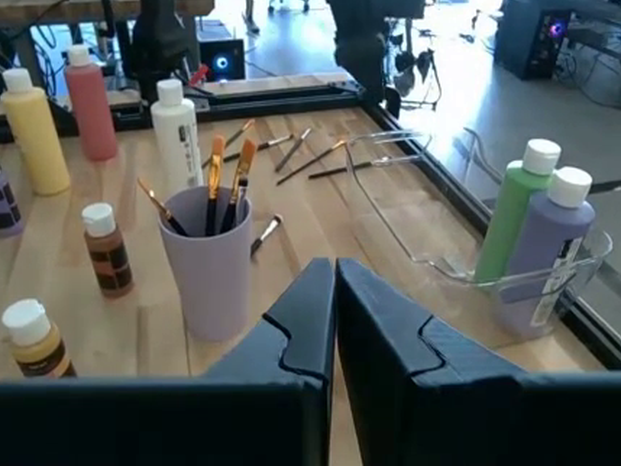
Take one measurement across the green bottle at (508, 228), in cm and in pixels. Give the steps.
Physical size: about 14.4 cm
Edges: (490, 282), (541, 138)
Size in pixels = sqrt((541 - 490)^2 + (282 - 138)^2) = 153 px
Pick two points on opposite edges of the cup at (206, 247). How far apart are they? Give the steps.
Physical size: about 14.2 cm
Edges: (206, 185), (206, 339)
Size in pixels = 339 - 185 = 154 px
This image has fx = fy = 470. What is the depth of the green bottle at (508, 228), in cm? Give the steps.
Distance = focal length * physical size / size in pixels = 470 * 14.4 / 153 = 44.2 cm
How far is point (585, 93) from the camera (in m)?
3.16
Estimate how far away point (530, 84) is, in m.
3.28
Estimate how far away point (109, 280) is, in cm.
46.2
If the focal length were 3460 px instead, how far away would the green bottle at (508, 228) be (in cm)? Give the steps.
Distance = focal length * physical size / size in pixels = 3460 * 14.4 / 153 = 325.6 cm
